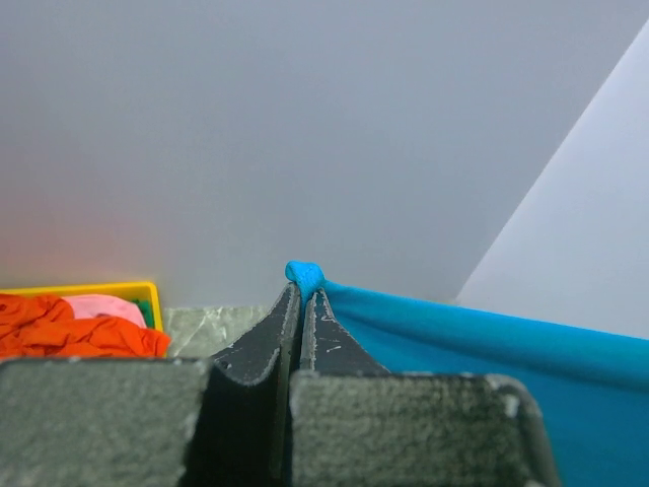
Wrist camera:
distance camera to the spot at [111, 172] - 625 mm
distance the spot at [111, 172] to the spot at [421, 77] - 540 mm
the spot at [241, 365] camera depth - 75 mm
